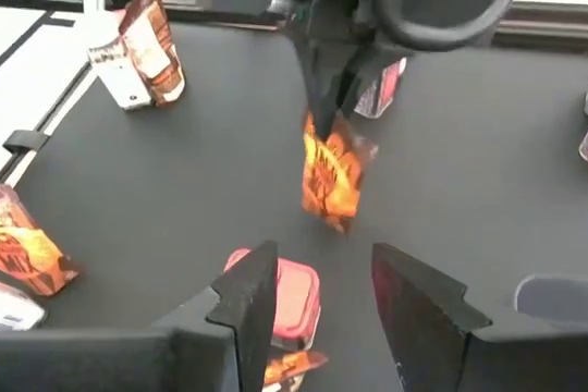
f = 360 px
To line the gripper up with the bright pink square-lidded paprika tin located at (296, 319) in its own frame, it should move 1 centimeter to the left and 10 centimeters down.
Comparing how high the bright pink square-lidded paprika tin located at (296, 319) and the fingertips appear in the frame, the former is lower.
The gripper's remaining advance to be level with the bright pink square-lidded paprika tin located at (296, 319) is 9 centimeters.
